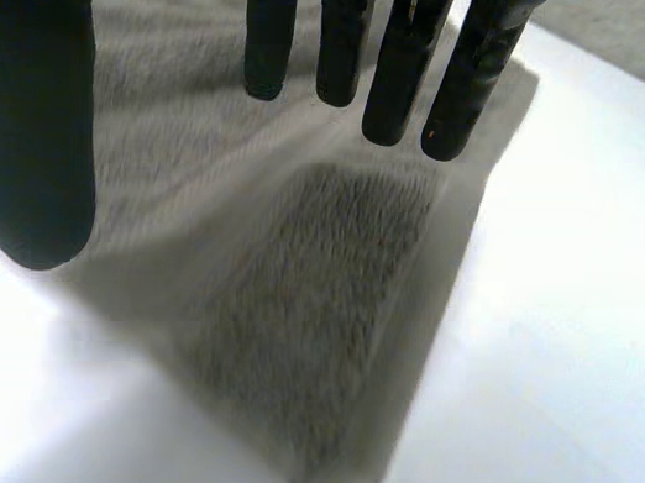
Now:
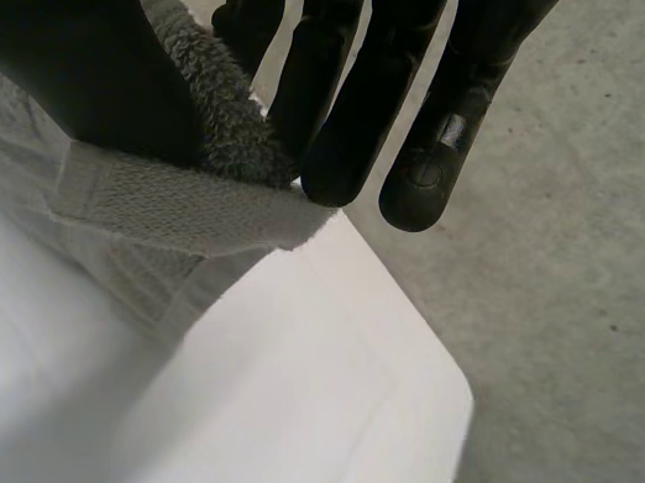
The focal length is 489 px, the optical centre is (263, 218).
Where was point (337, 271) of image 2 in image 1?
out of view
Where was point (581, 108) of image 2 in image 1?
out of view
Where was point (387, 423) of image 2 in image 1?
out of view
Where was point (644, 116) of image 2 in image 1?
out of view
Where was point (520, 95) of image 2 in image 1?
out of view
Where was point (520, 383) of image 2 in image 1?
out of view
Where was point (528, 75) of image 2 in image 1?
out of view
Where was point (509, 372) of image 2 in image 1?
out of view
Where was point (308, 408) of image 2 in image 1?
out of view
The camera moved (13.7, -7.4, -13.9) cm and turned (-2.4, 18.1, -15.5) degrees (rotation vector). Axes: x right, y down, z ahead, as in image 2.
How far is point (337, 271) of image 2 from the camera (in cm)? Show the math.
Match in image 1: out of view, so can't triangulate
Depth by eye ≈ 66.7 cm
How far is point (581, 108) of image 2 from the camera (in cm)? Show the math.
Match in image 1: out of view, so can't triangulate
Depth by eye ≈ 59.1 cm
